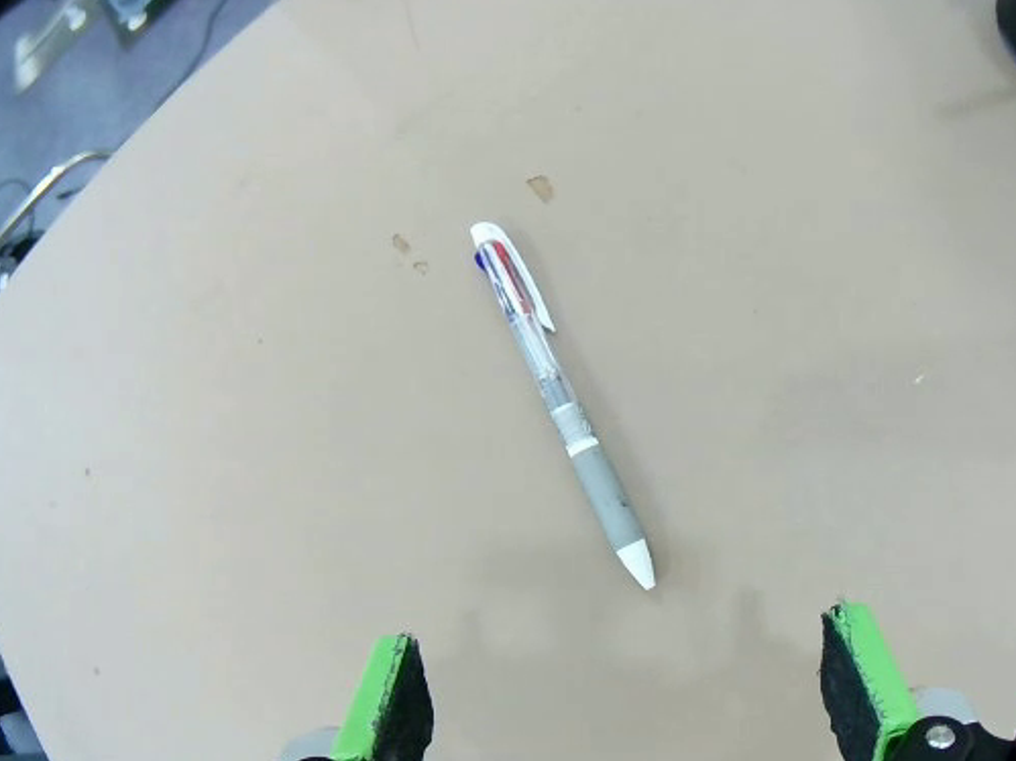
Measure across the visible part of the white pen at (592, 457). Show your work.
Real size ≈ 14.2 cm
Opposite edges: (483, 222), (652, 587)
Size in the image = √((652 − 483)² + (587 − 222)²) = 402 px
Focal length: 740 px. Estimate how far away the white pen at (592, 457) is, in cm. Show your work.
Depth = focal length × real size ÷ size in the image = 740 × 14.2 ÷ 402 = 26.1 cm
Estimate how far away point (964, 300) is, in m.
0.234
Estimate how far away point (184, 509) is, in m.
0.279
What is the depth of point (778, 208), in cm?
24.9
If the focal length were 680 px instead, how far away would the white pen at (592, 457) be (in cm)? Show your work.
Depth = focal length × real size ÷ size in the image = 680 × 14.2 ÷ 402 = 24.0 cm
